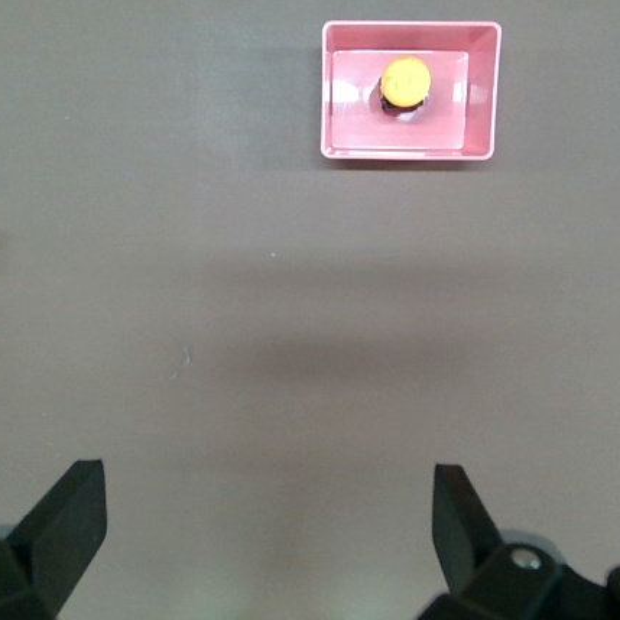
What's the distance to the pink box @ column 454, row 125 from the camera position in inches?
20.9

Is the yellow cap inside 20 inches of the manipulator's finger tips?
Yes.

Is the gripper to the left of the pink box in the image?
Yes.

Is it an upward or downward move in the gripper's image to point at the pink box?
up

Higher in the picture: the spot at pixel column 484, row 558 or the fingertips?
The fingertips.

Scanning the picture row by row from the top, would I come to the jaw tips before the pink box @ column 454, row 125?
No.

